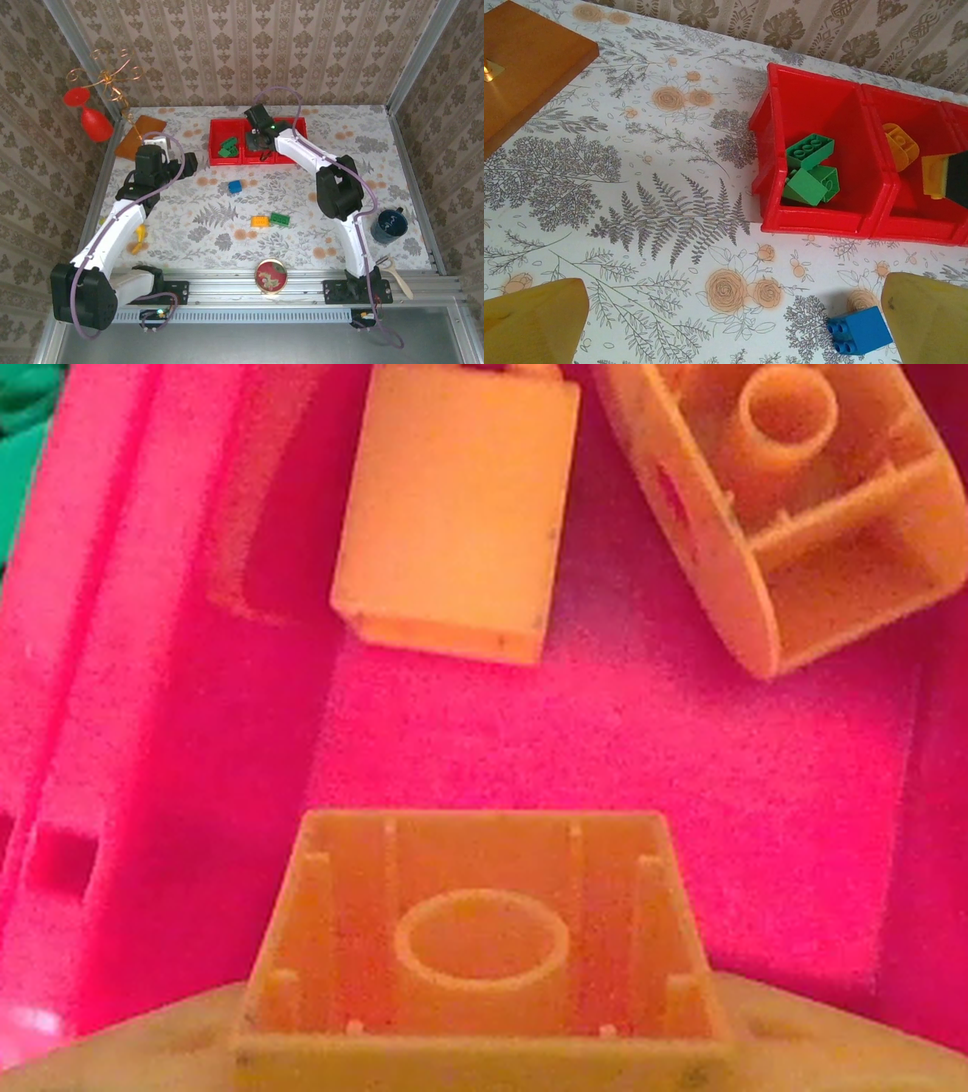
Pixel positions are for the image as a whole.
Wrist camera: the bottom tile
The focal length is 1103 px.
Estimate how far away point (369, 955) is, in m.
0.09
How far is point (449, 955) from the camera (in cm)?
8.4
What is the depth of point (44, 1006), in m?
0.11
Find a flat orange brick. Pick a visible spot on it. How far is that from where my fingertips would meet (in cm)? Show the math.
Where the fingertips would meet: at (475, 1037), depth ~ 9.3 cm
Flat orange brick: at (458, 507), depth ~ 16.0 cm
Forward = object depth - fingertip depth = 16.0 - 9.3 = 6.7 cm
Right of the fingertips ~ -0.2 cm
Down from the fingertips ~ -5.2 cm
Total distance = sqrt(forward**2 + right**2 + down**2) = sqrt(6.7**2 + (-0.2)**2 + (-5.2)**2) = 8.5 cm
